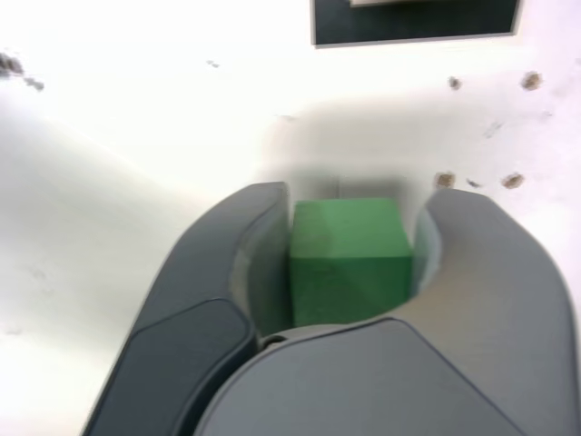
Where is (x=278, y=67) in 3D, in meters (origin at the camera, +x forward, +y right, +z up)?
(0.184, -0.005, 0.079)

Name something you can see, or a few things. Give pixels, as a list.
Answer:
- green cube (349, 258)

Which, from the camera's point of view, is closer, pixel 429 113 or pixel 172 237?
pixel 429 113

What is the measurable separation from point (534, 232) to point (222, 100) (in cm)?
20.7

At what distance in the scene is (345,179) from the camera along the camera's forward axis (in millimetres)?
212

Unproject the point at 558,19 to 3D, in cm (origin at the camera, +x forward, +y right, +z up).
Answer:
(16.7, 12.9, 9.4)

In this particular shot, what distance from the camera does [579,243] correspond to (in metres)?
0.223

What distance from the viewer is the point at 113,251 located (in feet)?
0.814

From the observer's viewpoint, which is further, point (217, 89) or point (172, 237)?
point (172, 237)

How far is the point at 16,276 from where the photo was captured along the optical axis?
265mm

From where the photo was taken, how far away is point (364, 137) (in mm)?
200

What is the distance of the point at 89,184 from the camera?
0.224m

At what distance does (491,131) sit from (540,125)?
25 mm

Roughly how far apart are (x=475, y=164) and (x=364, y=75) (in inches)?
3.26

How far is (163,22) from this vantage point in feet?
0.581

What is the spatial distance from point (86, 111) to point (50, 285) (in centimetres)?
14.7

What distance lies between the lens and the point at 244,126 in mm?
201

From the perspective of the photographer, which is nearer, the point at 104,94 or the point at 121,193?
the point at 104,94
